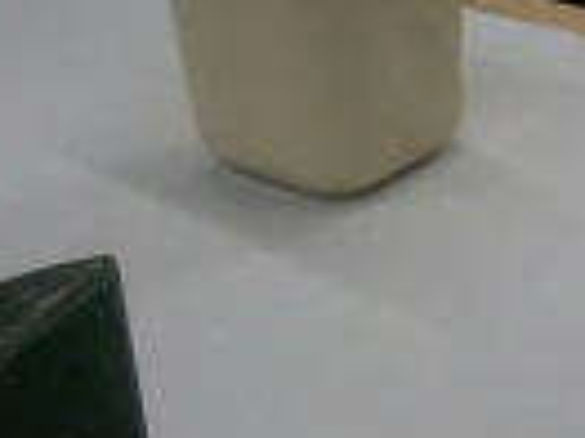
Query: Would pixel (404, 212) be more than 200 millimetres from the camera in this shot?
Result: Yes
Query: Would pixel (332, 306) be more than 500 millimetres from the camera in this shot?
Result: No
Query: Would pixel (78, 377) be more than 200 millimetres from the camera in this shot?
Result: No
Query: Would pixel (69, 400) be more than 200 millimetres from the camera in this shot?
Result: No
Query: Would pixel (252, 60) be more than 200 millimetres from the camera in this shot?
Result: Yes
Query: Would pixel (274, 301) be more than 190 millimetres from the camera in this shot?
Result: Yes
